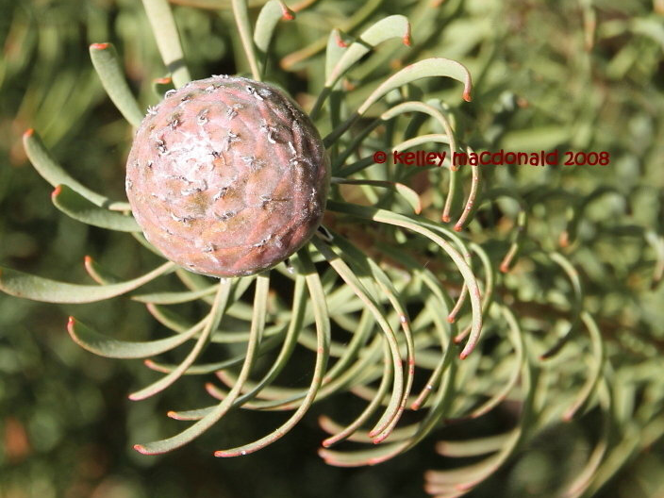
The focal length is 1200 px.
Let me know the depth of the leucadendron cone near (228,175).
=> 17.6cm
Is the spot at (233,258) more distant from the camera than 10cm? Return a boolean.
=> True
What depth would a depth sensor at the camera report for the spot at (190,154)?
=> 17.6cm
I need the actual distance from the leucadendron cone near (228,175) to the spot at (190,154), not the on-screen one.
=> 0.7cm
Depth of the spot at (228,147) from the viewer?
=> 17.6cm
